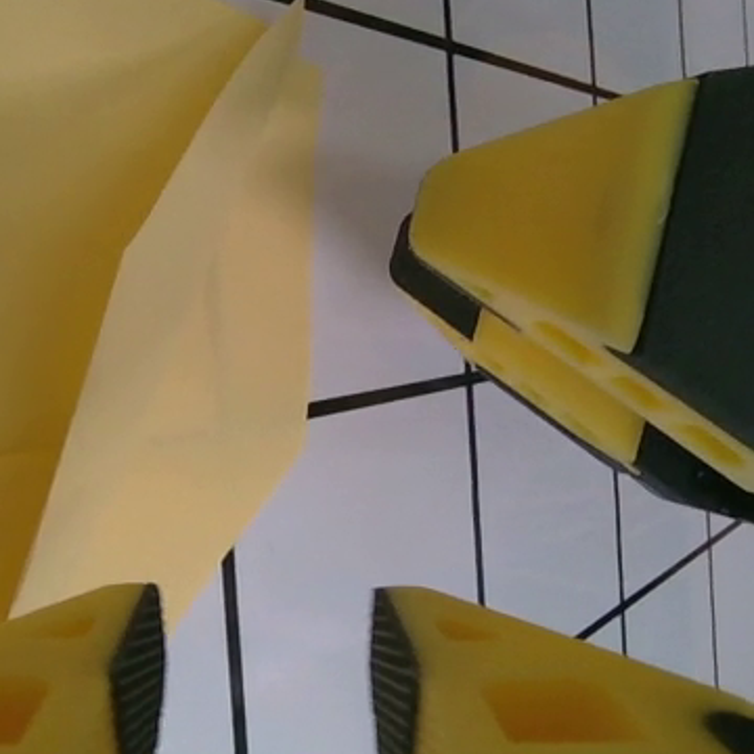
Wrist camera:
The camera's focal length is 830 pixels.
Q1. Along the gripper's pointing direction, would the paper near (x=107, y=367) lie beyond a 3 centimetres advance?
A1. yes

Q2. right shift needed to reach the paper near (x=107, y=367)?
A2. no

